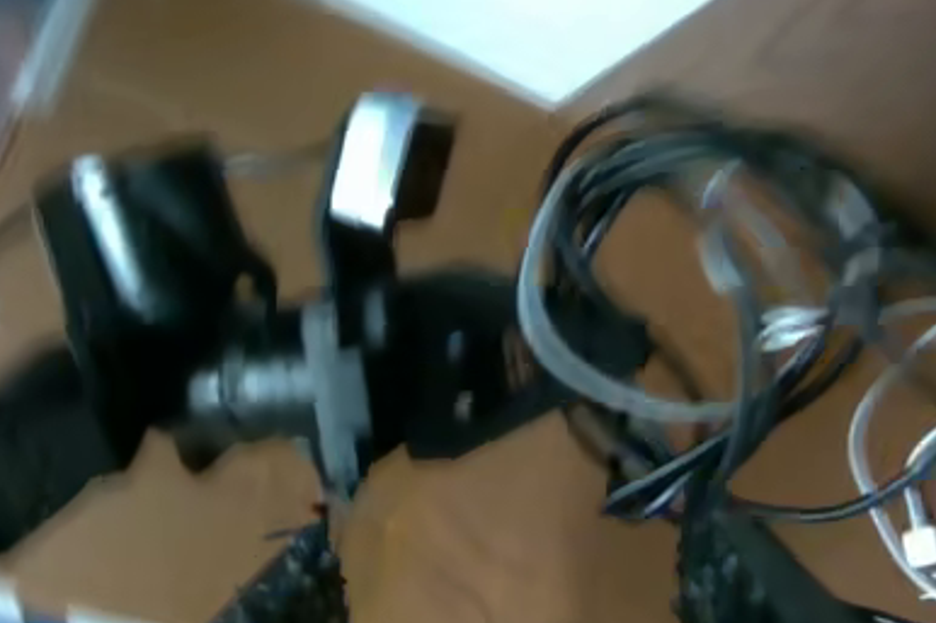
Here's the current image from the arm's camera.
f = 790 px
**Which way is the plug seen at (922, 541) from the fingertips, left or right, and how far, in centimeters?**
right 17.4 centimeters

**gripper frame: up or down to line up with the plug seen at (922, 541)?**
down

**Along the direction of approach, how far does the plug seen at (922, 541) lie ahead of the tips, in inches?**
6.7 inches

